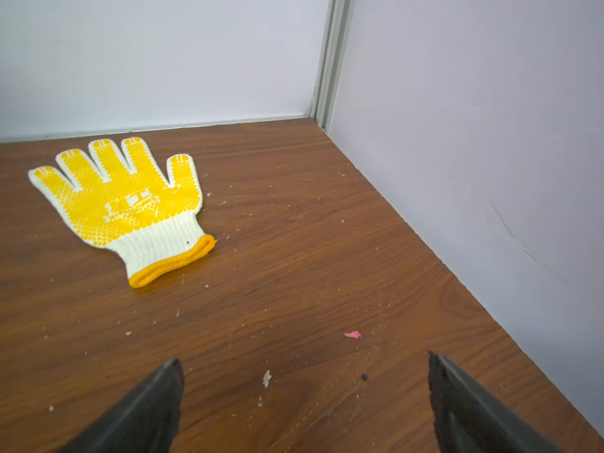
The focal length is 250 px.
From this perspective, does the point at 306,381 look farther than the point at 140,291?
No

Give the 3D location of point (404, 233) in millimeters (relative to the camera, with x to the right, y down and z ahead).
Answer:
(130, 8, 324)

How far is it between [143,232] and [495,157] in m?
0.368

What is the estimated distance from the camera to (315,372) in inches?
7.79

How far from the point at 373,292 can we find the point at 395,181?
0.195 metres

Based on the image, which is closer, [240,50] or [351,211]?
[351,211]

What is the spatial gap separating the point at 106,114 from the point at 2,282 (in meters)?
0.264

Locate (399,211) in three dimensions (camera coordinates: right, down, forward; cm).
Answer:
(14.8, -2.1, 38.9)

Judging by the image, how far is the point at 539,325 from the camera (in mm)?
261

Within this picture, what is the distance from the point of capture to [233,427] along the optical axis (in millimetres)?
167

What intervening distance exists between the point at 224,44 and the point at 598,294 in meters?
0.513

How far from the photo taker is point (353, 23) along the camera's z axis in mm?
410

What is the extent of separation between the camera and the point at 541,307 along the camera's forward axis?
0.845 feet

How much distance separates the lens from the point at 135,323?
0.199 metres

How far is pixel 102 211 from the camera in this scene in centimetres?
25.8

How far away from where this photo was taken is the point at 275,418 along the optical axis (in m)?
0.174

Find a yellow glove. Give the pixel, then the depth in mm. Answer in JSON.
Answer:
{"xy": [127, 199], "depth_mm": 274}

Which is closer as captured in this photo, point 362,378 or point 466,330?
point 362,378
